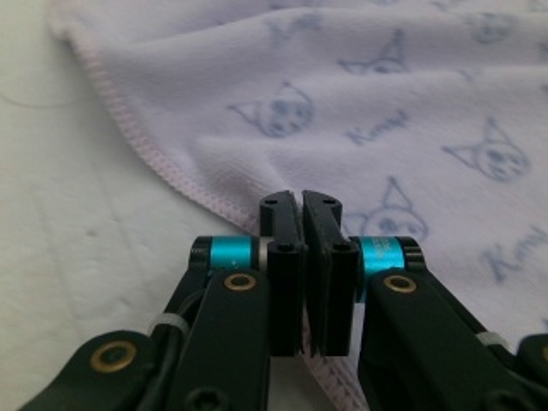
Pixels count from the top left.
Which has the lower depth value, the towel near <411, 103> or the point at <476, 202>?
the point at <476, 202>

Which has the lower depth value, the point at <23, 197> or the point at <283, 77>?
the point at <23, 197>

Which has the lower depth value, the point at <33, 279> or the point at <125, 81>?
the point at <33, 279>

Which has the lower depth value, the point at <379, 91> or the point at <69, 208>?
the point at <69, 208>

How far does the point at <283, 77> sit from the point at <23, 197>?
10.0 cm

